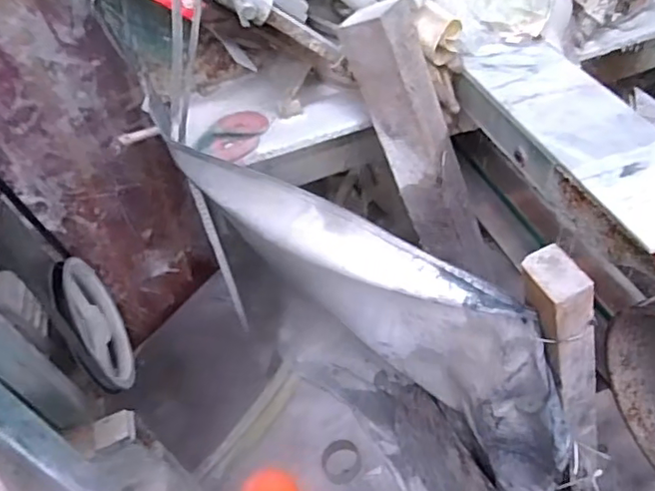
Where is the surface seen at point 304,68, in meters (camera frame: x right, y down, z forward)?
(-0.030, -0.282, 0.969)

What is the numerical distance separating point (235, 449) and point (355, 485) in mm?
284

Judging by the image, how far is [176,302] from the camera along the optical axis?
66.78 inches

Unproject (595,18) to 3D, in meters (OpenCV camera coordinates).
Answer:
(0.462, -0.391, 0.959)

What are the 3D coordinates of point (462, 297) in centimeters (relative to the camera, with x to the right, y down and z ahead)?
(17.1, 6.6, 70.8)

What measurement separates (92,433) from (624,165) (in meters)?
0.798

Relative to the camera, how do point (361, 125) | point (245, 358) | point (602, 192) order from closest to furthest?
point (602, 192) → point (361, 125) → point (245, 358)

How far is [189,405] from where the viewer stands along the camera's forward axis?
58.46 inches

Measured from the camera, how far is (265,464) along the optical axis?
1299 millimetres

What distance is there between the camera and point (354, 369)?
134.4 centimetres

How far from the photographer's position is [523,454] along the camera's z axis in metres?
0.831

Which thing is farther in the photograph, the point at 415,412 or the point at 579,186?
the point at 415,412

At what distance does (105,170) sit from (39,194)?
0.144 meters

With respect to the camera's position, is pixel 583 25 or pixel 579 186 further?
pixel 583 25

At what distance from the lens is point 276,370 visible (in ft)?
4.759

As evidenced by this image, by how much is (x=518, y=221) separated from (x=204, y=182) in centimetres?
54.5

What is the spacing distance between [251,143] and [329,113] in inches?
5.51

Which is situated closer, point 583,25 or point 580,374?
point 580,374

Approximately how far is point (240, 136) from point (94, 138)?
0.455m

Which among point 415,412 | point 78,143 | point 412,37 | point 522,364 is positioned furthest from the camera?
point 78,143

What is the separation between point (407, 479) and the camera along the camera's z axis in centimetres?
121.9

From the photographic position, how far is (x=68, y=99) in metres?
1.211

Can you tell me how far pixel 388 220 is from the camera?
1.870 metres
